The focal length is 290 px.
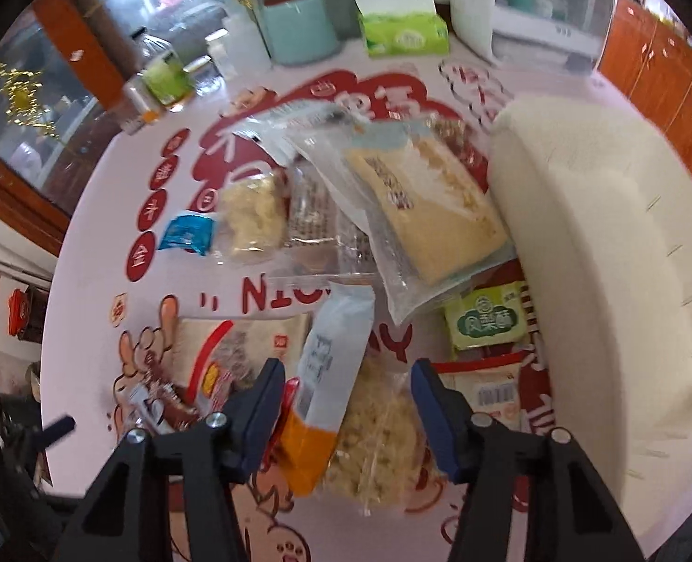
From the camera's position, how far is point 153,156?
0.34m

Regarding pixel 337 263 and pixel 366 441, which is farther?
pixel 337 263

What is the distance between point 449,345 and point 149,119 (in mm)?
617

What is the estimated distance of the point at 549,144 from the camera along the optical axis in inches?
5.06

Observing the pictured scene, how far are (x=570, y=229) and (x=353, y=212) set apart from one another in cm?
12.1

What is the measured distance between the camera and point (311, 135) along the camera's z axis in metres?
0.17

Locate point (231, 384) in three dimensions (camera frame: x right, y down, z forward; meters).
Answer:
(-0.073, 0.065, 0.163)

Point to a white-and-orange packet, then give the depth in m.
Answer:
(327, 380), 0.144 m

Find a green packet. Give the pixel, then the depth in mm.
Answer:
[487, 320], 168 mm

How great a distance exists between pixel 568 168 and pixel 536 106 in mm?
83

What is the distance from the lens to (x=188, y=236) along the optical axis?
0.768 feet

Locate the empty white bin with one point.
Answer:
(603,258)

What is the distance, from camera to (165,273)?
0.25 metres

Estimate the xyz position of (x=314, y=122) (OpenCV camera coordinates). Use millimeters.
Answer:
(-28, -142, 227)

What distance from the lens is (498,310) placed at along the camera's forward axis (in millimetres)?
170

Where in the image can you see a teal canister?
(297,29)

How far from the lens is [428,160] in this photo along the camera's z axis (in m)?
0.18

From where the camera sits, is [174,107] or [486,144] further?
[174,107]

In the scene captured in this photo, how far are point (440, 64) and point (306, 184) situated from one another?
321 millimetres

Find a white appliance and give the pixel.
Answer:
[547,10]

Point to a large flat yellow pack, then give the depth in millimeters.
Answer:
(421, 201), 158 millimeters

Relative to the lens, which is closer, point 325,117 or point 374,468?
point 374,468

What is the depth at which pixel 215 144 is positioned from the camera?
314mm
